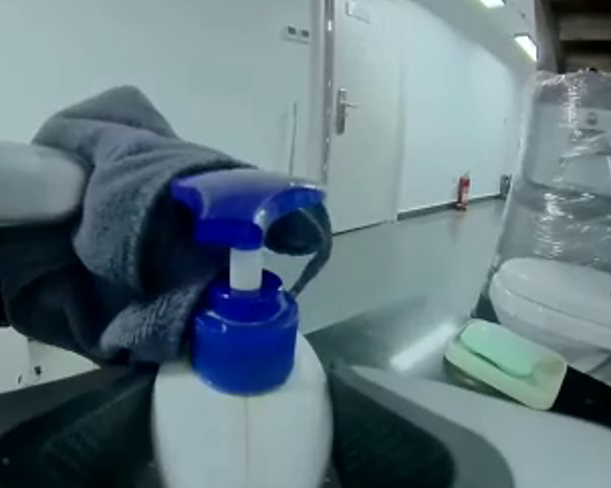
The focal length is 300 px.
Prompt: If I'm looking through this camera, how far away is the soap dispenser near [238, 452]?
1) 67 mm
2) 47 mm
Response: 1

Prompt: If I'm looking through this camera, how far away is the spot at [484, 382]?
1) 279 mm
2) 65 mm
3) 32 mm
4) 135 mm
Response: 1

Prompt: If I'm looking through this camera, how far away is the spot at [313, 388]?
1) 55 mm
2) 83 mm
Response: 2

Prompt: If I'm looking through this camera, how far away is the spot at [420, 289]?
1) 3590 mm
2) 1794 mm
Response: 2

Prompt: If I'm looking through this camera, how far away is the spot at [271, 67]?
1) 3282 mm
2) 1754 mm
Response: 2

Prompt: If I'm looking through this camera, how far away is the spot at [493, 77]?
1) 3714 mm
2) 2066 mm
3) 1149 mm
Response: 1

